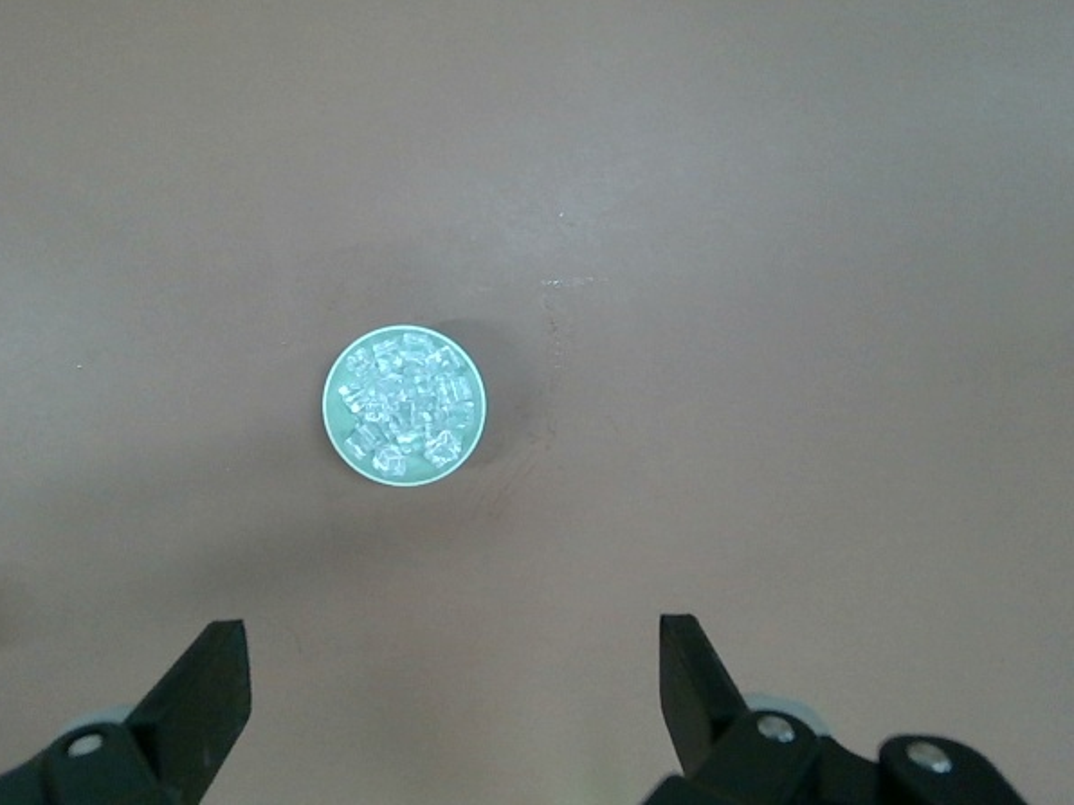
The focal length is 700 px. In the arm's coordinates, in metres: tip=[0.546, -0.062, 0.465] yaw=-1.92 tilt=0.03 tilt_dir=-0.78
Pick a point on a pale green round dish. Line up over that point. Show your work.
Pale green round dish: at (418, 472)
Going straight down, the gripper lands at: (478, 400)
Gap right in the picture: about -0.052 m
Gap up in the picture: about -0.062 m
Picture right, in the arm's axes = (cos(yaw), sin(yaw)) = (cos(-1.92), sin(-1.92)) = (-0.342, -0.940)
Picture up, in the arm's axes = (-sin(yaw), cos(yaw)) = (0.940, -0.342)
Move = gap right * picture right + gap up * picture up = -0.052 * (-0.342, -0.940) + (-0.062) * (0.940, -0.342) = (-0.040, 0.070) m
New position = tip + move = (0.546, -0.062) + (-0.040, 0.070) = (0.506, 0.008) m
Distance to move = sqrt((-0.040)^2 + 0.070^2) = 0.081 m
Lined up already (within 0.02 m)? 0.081 >= 0.02, so no
